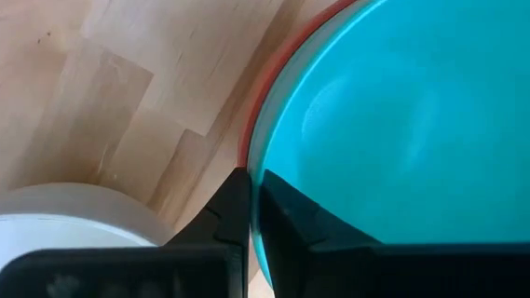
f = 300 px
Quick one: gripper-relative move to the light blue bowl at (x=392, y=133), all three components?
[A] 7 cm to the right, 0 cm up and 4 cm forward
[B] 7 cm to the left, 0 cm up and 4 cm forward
A
